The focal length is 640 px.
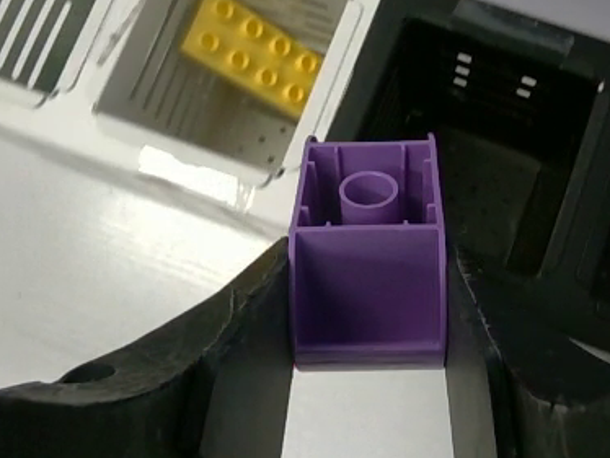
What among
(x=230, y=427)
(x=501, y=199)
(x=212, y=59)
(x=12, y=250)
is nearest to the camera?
(x=230, y=427)

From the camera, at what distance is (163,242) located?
1.216ft

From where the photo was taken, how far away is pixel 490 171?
326 millimetres

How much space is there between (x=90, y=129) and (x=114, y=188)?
5.47 inches

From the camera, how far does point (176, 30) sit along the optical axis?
0.275m

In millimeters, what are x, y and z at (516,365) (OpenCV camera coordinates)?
(26, 17, 77)

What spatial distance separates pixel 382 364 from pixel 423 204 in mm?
41

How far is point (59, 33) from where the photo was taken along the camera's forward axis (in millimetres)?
353

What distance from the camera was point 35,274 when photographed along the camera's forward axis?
0.381 m

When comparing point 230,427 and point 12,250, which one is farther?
point 12,250

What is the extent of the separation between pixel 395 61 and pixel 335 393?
0.183m

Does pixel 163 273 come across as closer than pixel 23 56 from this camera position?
No

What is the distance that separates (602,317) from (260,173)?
0.126 metres

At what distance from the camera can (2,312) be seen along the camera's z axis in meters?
0.380

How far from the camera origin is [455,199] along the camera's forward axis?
328 millimetres

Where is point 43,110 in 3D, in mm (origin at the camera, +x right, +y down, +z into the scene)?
(-96, -45, 250)

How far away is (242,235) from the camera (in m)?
0.363

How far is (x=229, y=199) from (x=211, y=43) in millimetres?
86

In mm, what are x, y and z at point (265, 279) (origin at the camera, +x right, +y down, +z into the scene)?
(-7, 9, 121)

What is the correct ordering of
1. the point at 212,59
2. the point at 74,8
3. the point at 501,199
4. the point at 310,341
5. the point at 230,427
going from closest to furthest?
the point at 230,427
the point at 310,341
the point at 212,59
the point at 501,199
the point at 74,8

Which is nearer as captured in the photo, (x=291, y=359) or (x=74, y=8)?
(x=291, y=359)

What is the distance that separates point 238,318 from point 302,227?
0.148 feet

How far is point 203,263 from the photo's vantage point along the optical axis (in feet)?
1.197
